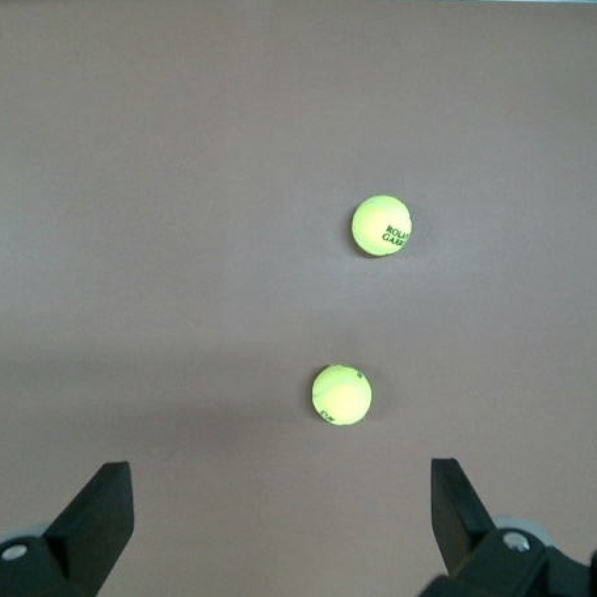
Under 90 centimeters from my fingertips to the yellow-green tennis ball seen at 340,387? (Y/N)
Y.
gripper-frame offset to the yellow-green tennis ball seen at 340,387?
4.2 centimeters right, 10.0 centimeters down, 38.9 centimeters forward.
